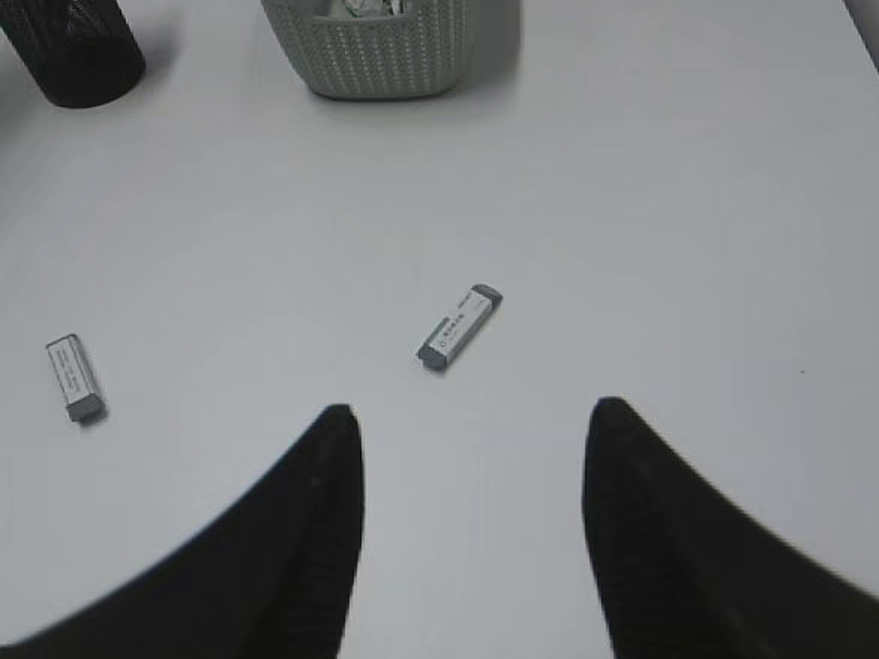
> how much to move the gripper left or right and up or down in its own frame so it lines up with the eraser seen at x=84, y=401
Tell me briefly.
Shift 20.1 centimetres to the left and 13.4 centimetres down.
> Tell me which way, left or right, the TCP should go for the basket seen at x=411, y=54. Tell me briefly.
Hmm, left.
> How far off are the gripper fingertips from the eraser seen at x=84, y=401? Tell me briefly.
Close to 34.0 centimetres.
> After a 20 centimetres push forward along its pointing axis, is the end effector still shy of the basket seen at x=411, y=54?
Yes
